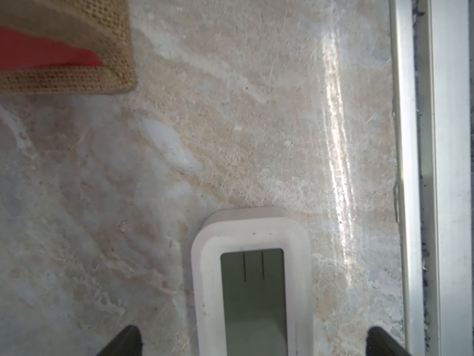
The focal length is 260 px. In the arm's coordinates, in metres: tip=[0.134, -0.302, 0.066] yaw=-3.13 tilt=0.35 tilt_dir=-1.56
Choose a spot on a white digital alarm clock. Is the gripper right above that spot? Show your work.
White digital alarm clock: at (252, 310)
Where the gripper would land: (260, 301)
Offset right in the image: about -0.004 m
Offset up in the image: about -0.004 m
Image right, in the arm's axes = (cos(yaw), sin(yaw)) = (cos(-3.13), sin(-3.13)) = (-1.000, -0.012)
Image up, in the arm's axes = (-sin(yaw), cos(yaw)) = (0.012, -1.000)
Move = offset right * image right + offset up * image up = -0.004 * (-1.000, -0.012) + (-0.004) * (0.012, -1.000) = (0.004, 0.004) m
Goal = tip + move = (0.134, -0.302) + (0.004, 0.004) = (0.138, -0.298) m
Length of the move = sqrt(0.004^2 + 0.004^2) = 0.006 m
Lined up (within 0.02 m)? 0.006 < 0.02, so yes
